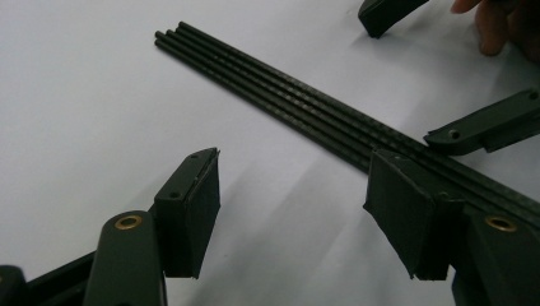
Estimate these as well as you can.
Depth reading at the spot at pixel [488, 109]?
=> About 10.6 centimetres from the camera.
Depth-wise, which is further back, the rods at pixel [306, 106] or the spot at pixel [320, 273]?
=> The rods at pixel [306, 106] is farther.
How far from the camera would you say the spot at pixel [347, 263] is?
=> 10.9 centimetres, roughly.
